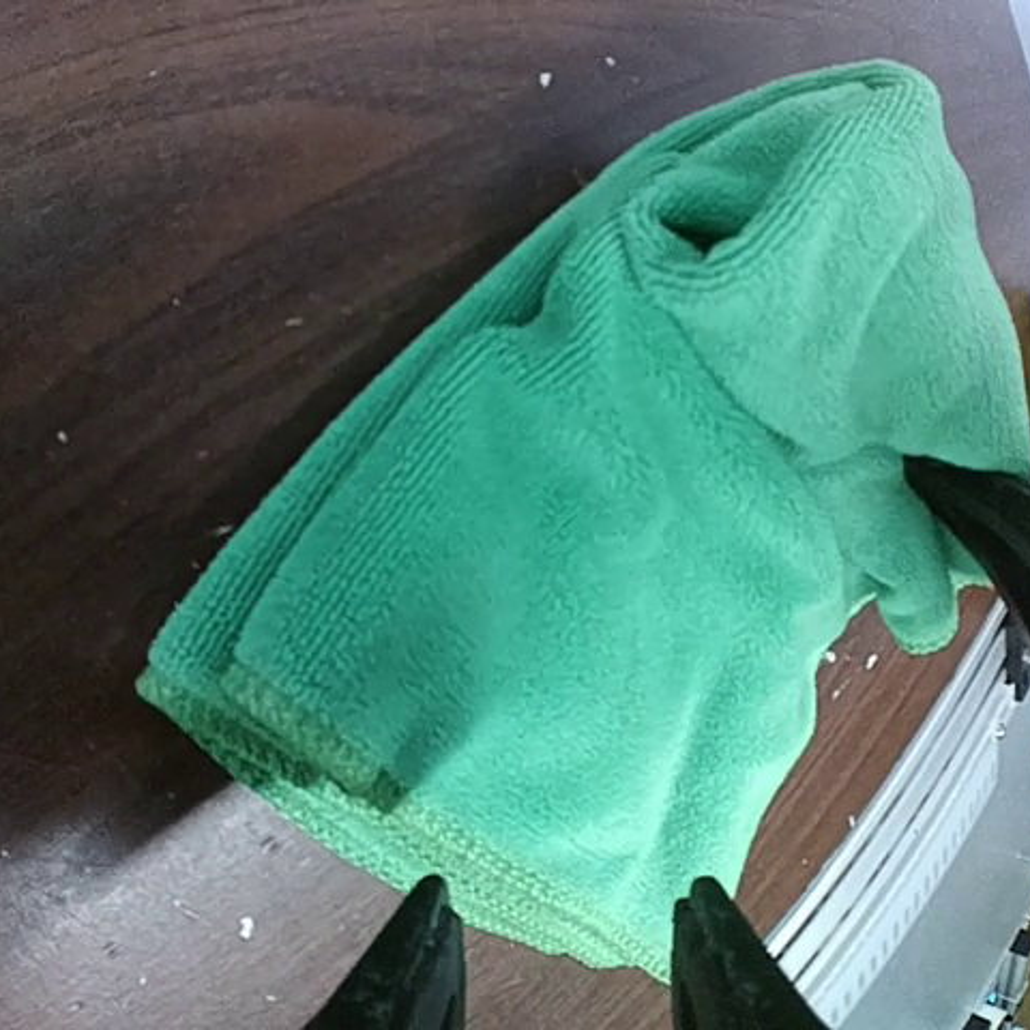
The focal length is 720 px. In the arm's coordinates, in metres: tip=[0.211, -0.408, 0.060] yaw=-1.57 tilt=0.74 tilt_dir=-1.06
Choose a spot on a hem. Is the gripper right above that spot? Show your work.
Hem: at (503, 880)
Where the gripper would land: (469, 838)
Error right in the image ≈ 0.007 m
Error up in the image ≈ -0.012 m
Image right, in the arm's axes = (cos(yaw), sin(yaw)) = (cos(-1.57), sin(-1.57)) = (0.001, -1.000)
Image up, in the arm's axes = (-sin(yaw), cos(yaw)) = (1.000, 0.001)
Move = error right * image right + error up * image up = 0.007 * (0.001, -1.000) + (-0.012) * (1.000, 0.001) = (-0.012, -0.007) m
New position = tip + move = (0.211, -0.408) + (-0.012, -0.007) = (0.199, -0.415) m
Distance to move = sqrt((-0.012)^2 + (-0.007)^2) = 0.014 m
Lined up (within 0.02 m)? 0.014 < 0.02, so yes
